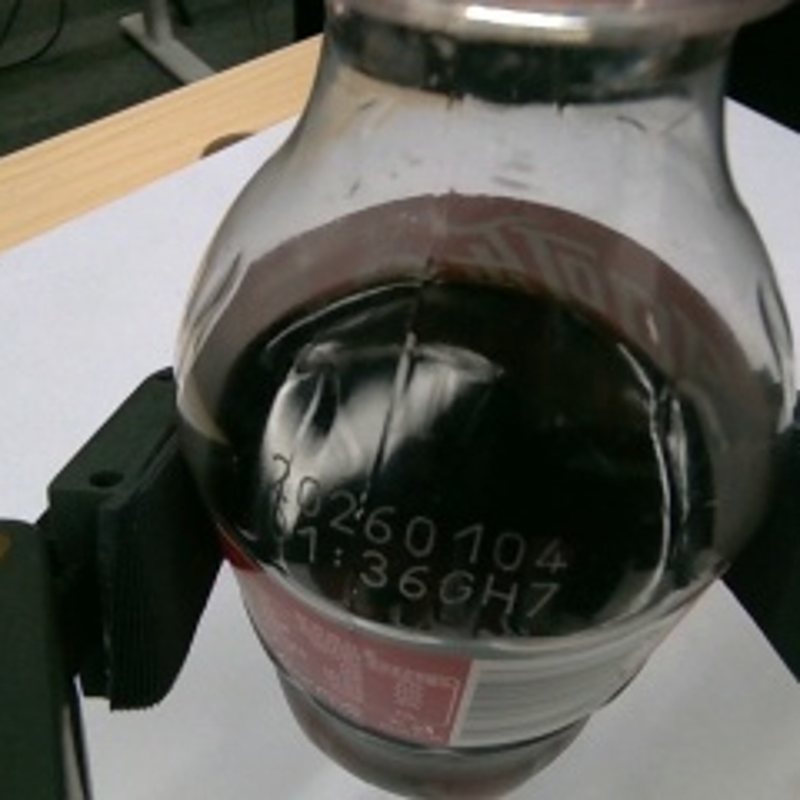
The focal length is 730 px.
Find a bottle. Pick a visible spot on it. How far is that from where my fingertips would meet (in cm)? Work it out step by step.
Where the fingertips would meet: pixel (439, 369), depth ~ 10.8 cm
Bottle: pixel (488, 398), depth ~ 6.6 cm
Forward = object depth - fingertip depth = 6.6 - 10.8 = -4.2 cm
Right of the fingertips ~ 0.3 cm
Down from the fingertips ~ 0.4 cm
Straight-line distance = sqrt(forward**2 + right**2 + down**2) = sqrt((-4.2)**2 + 0.3**2 + 0.4**2) = 4.2 cm
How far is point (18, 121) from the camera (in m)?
1.362
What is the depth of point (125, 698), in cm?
8.0
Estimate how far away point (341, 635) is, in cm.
7.4
